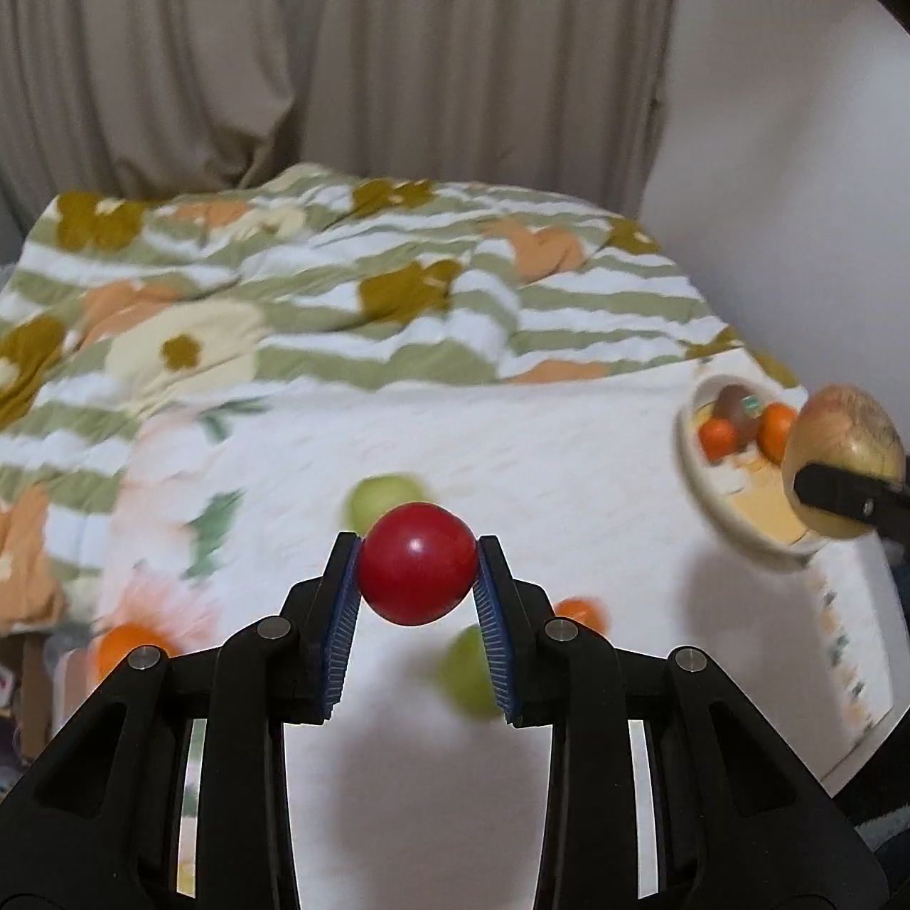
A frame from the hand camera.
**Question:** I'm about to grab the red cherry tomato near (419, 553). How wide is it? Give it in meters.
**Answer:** About 0.029 meters.

